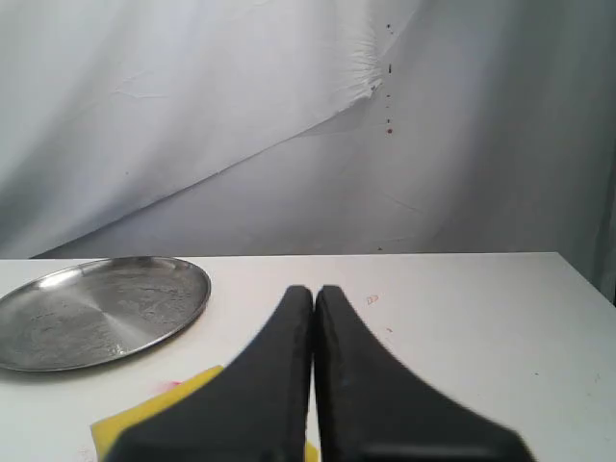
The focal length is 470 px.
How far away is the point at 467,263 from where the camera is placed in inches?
27.01

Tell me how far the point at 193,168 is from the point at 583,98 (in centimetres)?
74.0

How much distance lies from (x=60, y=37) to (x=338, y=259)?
2.008ft

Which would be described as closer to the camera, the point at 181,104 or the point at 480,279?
the point at 480,279

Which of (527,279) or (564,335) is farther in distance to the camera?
(527,279)

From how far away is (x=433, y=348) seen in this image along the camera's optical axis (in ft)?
1.632

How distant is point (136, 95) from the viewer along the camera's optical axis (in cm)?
86.9

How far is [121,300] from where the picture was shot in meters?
0.606

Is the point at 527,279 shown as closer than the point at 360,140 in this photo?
Yes

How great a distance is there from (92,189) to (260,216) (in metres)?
0.329

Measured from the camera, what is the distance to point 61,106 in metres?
0.868

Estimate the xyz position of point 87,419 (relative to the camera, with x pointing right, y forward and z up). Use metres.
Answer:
(-0.192, 0.419, -0.182)

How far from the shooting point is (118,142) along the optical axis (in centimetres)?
89.9

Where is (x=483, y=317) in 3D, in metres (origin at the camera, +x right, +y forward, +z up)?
(0.204, 0.552, -0.122)

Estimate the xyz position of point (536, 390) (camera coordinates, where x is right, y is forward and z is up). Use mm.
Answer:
(209, 436, -163)

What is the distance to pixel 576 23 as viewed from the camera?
829 mm

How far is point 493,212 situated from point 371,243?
25.6 cm

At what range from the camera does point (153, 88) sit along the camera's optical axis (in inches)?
34.11

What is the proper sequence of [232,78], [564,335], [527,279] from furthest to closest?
[232,78], [527,279], [564,335]

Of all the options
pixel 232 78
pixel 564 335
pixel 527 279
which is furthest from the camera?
pixel 232 78

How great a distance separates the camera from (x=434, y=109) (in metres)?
0.903

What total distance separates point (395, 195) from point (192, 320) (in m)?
0.542

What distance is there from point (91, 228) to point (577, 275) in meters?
0.860
